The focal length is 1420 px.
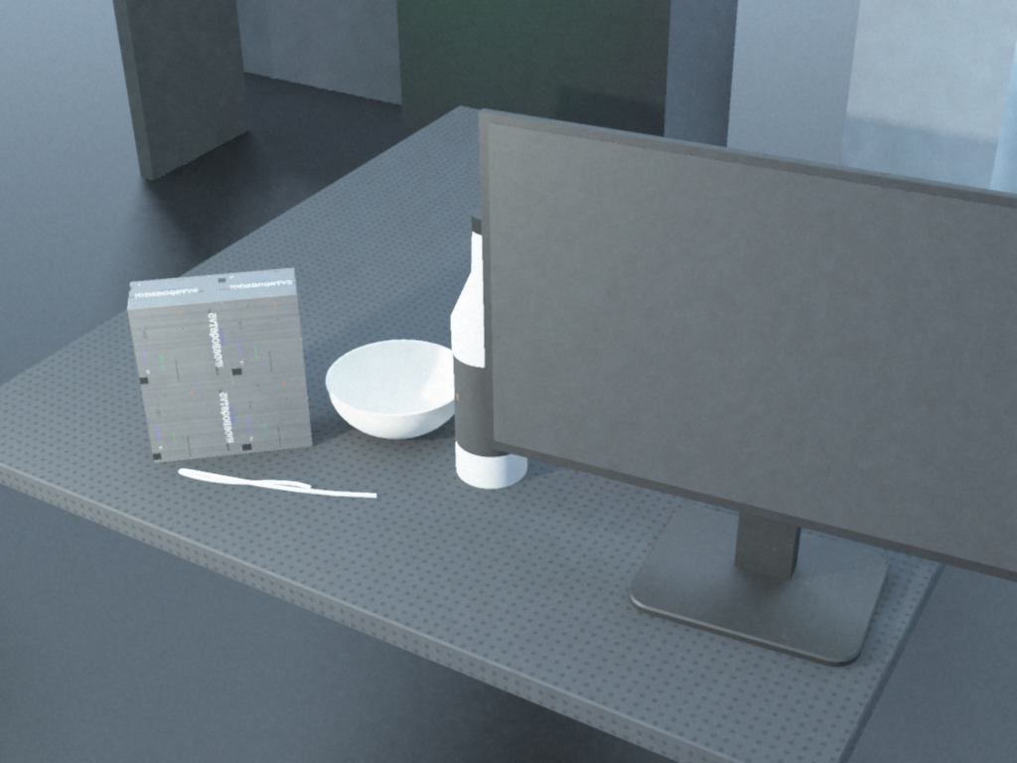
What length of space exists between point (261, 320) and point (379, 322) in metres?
0.340

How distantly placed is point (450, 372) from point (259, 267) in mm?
431

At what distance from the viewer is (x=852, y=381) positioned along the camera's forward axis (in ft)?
3.944

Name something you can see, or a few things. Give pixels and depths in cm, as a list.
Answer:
- bowl (393,387): 164.4 cm

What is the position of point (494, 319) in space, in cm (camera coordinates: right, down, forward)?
(-1.4, -5.8, 133.0)

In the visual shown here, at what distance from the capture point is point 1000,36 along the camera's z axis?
2.685m

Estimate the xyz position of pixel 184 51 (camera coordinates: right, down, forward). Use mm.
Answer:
(-874, -891, 3823)

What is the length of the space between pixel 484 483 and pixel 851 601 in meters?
0.398

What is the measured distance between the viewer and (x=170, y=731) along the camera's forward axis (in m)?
2.140

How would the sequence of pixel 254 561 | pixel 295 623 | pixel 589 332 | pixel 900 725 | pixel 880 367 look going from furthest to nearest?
pixel 295 623 > pixel 900 725 > pixel 254 561 > pixel 589 332 > pixel 880 367

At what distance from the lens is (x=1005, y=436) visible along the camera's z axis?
1.168m

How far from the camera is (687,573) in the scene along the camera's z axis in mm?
1360

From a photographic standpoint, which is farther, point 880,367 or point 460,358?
point 460,358

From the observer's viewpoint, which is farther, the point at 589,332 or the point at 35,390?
the point at 35,390

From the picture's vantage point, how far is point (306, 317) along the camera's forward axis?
181.0 centimetres

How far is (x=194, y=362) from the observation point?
4.864ft

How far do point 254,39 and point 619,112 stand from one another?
206.9cm

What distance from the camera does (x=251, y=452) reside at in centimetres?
155.4
